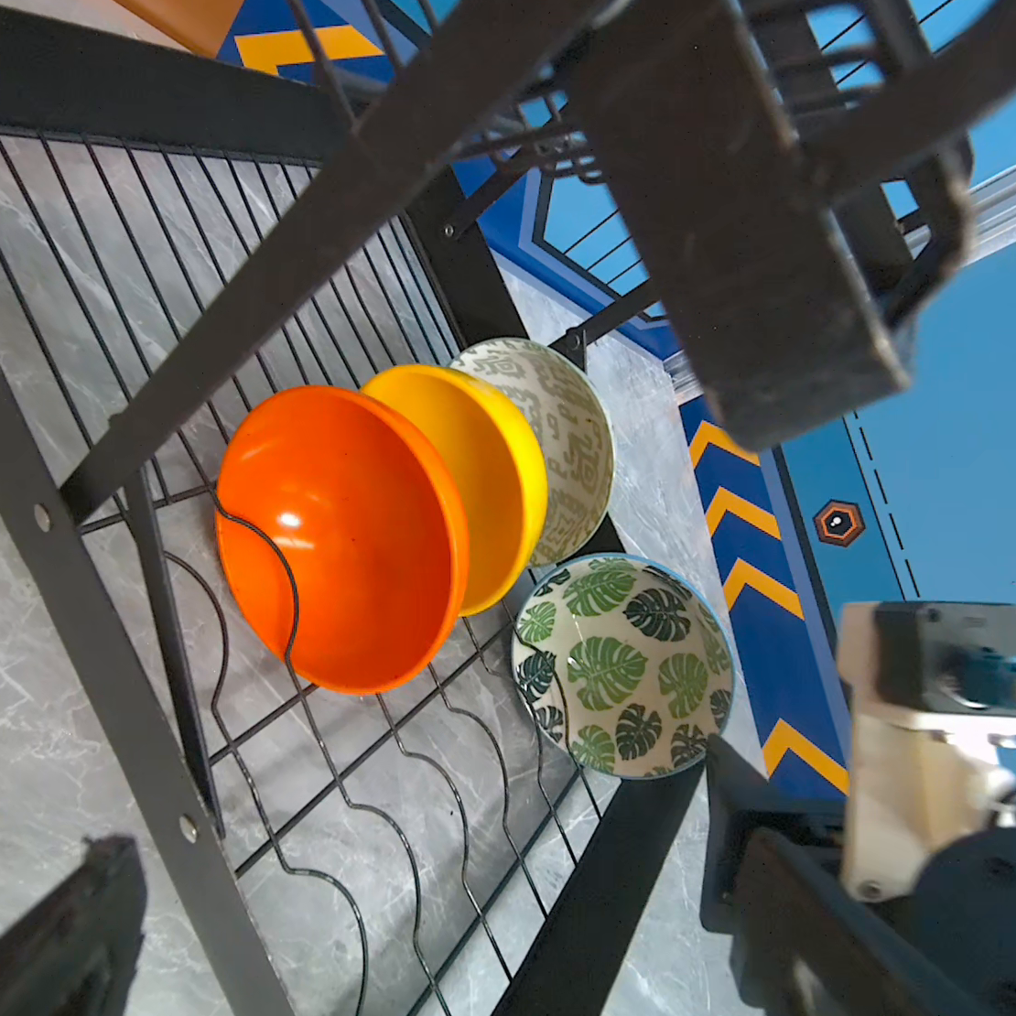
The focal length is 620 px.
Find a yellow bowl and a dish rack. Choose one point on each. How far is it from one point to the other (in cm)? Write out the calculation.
Yellow bowl: pixel (466, 417), depth: about 25.4 cm
Dish rack: pixel (167, 234), depth: about 29.7 cm
Difference across the image: about 16.8 cm
Depth difference = 29.7 - 25.4 = 4.3 cm
Total distance = sqrt(difference across the image^2 + depth difference^2) = sqrt(16.8^2 + 4.3^2) = 17.3 cm
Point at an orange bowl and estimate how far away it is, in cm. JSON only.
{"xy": [332, 470], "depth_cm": 25.0}
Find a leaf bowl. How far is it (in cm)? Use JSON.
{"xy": [619, 638], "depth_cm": 38.4}
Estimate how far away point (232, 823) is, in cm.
24.4
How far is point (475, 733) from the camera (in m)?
0.348
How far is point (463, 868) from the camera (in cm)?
31.0
